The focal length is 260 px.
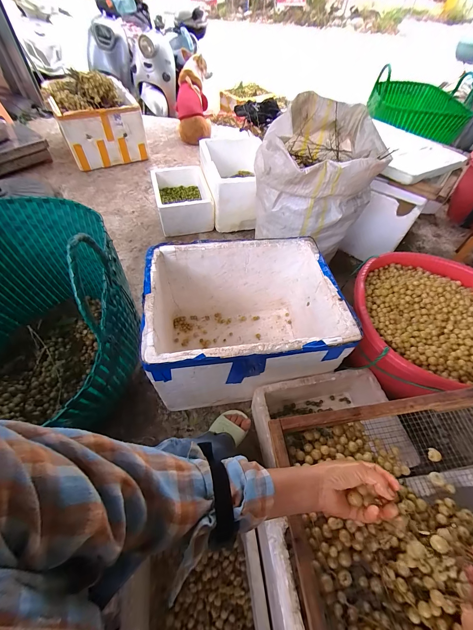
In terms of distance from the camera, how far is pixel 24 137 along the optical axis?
1699mm

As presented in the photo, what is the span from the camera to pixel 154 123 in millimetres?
2046

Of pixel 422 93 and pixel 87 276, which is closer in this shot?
pixel 87 276

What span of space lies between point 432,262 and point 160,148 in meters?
1.79

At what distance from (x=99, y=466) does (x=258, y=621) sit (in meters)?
0.47

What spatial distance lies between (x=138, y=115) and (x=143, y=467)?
1.83 m

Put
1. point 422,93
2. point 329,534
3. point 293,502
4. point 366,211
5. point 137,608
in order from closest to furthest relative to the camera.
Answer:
point 293,502, point 329,534, point 137,608, point 366,211, point 422,93

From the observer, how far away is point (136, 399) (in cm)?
81.6

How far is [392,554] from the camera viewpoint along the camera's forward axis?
388mm

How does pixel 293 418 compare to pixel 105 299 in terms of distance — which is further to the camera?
pixel 105 299

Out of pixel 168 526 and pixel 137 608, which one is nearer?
pixel 168 526

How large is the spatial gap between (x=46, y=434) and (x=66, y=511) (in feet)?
0.22

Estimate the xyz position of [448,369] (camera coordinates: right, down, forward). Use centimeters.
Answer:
(52.3, 13.4, 64.5)

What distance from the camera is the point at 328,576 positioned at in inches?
14.93

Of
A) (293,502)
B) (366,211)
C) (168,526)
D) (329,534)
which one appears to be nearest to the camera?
(168,526)

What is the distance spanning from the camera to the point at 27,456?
0.20 meters

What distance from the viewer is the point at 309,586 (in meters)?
0.36

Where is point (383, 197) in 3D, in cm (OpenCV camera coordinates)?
(57.0, -45.6, 101.5)

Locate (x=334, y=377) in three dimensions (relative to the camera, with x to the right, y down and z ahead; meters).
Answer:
(0.272, 0.174, 0.726)

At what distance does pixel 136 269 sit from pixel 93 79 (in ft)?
3.86

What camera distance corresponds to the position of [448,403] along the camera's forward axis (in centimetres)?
50.9

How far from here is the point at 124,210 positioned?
1378 mm

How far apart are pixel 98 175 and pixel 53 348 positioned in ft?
4.01
